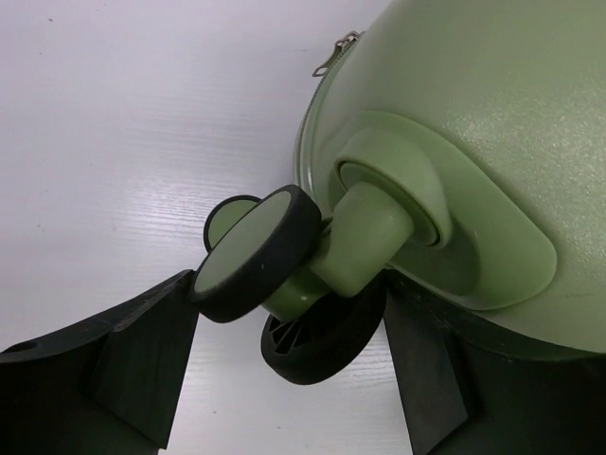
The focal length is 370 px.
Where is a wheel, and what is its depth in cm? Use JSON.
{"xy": [250, 256], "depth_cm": 10.5}
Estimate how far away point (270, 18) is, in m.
0.30
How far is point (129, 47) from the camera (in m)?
0.28
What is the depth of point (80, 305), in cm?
27.4
